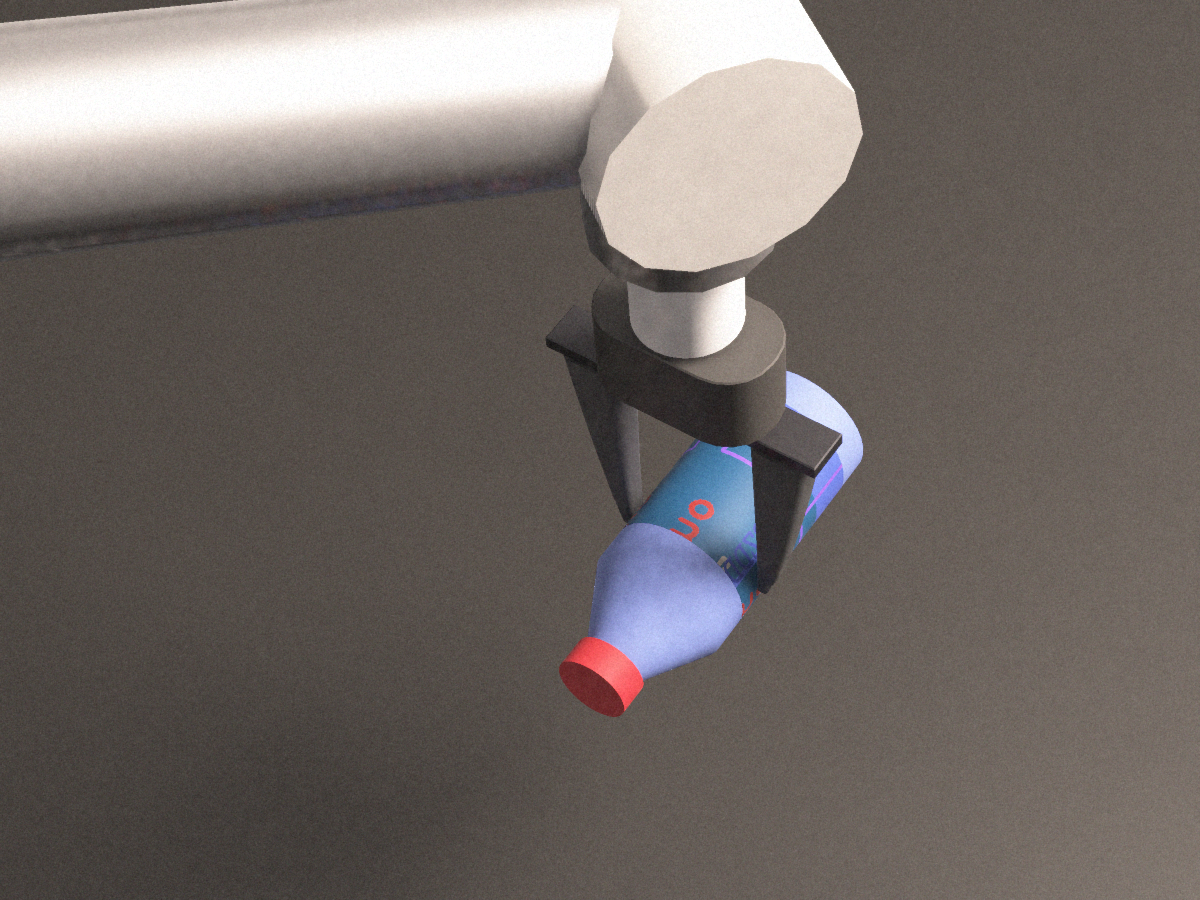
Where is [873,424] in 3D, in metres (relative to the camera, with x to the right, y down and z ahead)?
(0.141, -0.013, 1.391)

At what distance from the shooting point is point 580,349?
0.987m

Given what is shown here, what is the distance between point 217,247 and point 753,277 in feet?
0.953

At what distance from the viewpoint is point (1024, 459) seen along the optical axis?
4.519 feet

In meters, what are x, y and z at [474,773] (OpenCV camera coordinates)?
(-0.058, 0.150, 1.255)

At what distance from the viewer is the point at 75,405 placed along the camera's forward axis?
1.390 m

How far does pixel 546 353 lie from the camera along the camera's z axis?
1417 millimetres

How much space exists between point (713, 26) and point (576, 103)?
4.6cm

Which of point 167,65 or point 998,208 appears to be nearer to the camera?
point 167,65

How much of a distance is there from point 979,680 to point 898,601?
0.058 metres

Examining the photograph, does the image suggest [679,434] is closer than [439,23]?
No

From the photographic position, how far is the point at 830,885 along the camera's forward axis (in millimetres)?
1220

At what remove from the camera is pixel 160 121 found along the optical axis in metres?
0.756

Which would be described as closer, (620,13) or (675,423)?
(620,13)

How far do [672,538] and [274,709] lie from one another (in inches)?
12.64

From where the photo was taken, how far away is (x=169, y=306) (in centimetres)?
143.4

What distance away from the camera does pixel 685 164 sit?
0.811 metres
